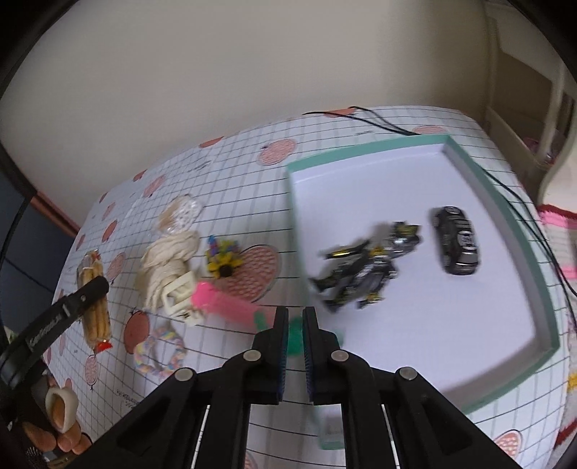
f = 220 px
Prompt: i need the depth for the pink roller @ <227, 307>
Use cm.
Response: 19.1

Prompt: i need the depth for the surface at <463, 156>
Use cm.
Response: 19.5

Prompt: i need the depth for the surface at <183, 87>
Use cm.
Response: 35.5

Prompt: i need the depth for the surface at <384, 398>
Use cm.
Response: 6.2

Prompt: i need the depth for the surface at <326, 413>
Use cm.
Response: 14.3

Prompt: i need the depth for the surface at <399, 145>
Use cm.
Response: 23.6

